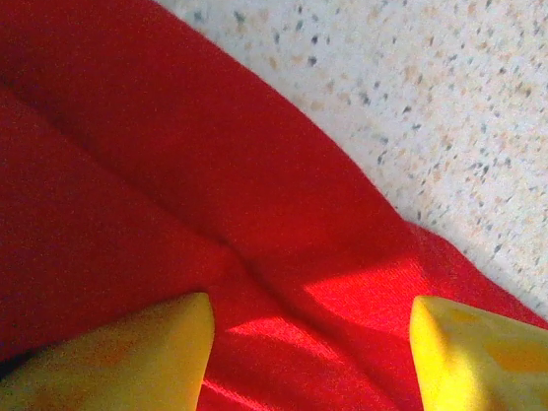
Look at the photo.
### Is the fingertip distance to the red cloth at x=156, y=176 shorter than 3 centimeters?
No

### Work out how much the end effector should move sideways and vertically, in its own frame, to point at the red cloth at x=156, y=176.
Left 3.3 centimeters, then up 3.4 centimeters

